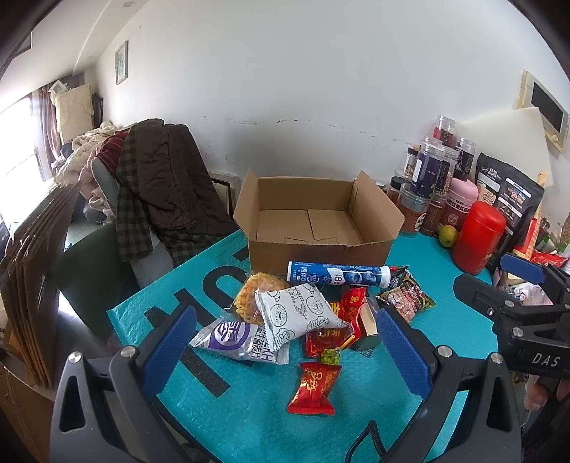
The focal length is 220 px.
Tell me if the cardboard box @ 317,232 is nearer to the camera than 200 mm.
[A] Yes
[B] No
B
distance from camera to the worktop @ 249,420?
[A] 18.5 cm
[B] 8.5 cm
A
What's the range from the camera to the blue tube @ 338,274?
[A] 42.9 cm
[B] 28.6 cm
B
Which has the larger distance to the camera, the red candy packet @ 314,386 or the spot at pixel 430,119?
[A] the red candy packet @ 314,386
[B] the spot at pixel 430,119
B
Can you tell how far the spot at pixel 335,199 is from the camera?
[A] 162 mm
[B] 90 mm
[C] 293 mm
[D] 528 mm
D
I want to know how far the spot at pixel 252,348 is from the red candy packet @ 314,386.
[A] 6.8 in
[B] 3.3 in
B
